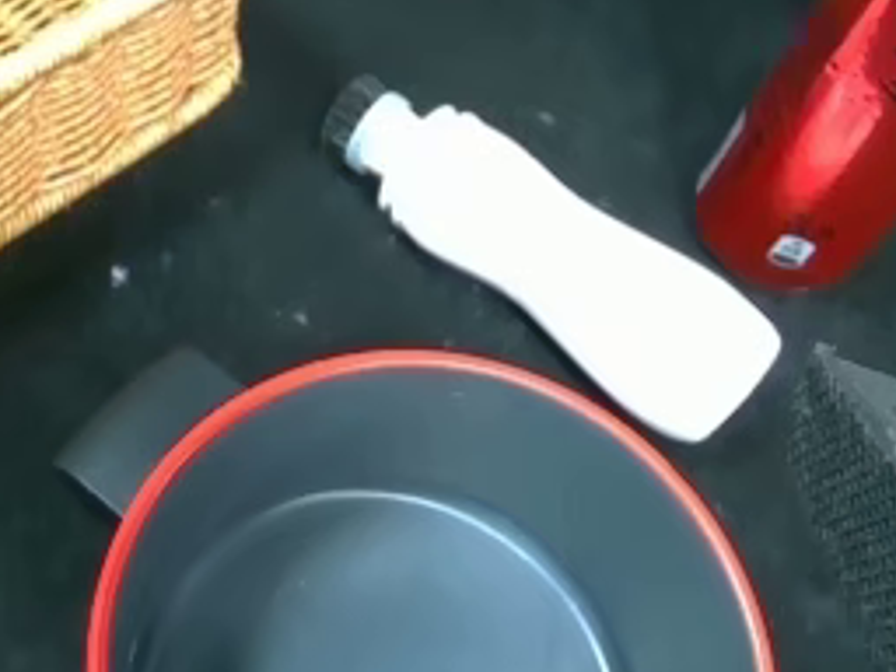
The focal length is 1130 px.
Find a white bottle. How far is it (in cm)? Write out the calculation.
Location: (642, 313)
Edge pixels: (350, 86), (744, 400)
Apparent size = √((744 - 350)² + (400 - 86)²) = 504 px
Actual size ≈ 15.1 cm
Distance = focal length × actual size / apparent size = 1130 × 15.1 / 504 = 33.9 cm
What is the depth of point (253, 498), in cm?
30.9
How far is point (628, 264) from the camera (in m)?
0.32
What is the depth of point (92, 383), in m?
0.33
